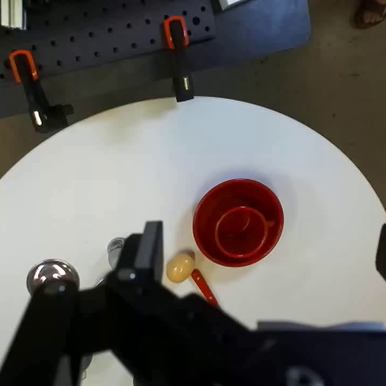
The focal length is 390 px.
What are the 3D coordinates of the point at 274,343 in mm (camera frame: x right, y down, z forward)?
(17, 32, 84)

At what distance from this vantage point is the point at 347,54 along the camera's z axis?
142.7cm

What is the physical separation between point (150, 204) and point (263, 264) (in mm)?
251

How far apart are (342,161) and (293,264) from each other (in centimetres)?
21.9

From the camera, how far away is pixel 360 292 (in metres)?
0.81

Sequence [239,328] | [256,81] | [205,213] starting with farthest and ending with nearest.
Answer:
[256,81] → [205,213] → [239,328]

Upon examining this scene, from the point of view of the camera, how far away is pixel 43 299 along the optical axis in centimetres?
10.3

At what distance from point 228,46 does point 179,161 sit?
0.22 meters

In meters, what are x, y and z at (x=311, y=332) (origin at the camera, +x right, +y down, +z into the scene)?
(0.029, 0.034, 0.096)

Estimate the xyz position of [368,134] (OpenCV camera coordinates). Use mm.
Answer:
(672, -223, 1504)

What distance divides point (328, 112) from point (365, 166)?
0.875ft

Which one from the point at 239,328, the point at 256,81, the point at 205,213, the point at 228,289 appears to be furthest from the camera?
the point at 256,81

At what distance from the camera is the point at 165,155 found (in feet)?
2.26

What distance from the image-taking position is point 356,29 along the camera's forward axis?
141.0 cm

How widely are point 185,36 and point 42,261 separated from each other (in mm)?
463

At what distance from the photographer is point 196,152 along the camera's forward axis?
0.69 meters

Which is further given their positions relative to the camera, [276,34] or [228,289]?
[228,289]

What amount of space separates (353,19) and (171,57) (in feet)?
3.68

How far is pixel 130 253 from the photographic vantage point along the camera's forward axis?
13.3 cm

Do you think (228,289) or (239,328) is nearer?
(239,328)

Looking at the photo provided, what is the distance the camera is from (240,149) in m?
0.70

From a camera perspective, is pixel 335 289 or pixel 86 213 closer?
pixel 86 213

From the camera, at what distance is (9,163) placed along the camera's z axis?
1.39 m
